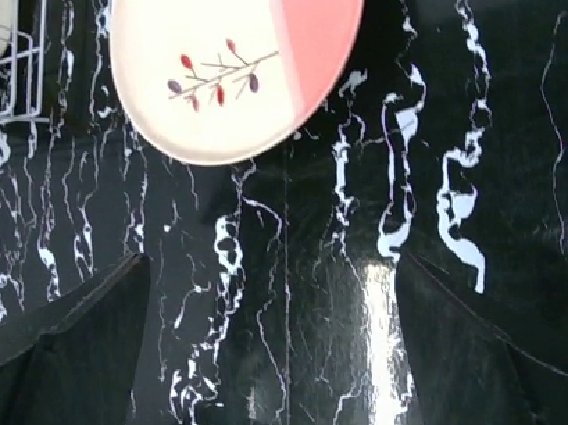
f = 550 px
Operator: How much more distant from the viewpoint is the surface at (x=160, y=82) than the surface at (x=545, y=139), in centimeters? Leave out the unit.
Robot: 9.2
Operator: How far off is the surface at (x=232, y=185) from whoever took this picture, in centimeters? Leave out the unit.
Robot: 40.8
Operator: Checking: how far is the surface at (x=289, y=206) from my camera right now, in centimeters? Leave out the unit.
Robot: 38.1
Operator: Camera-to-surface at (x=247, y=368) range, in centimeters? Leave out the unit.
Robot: 39.2
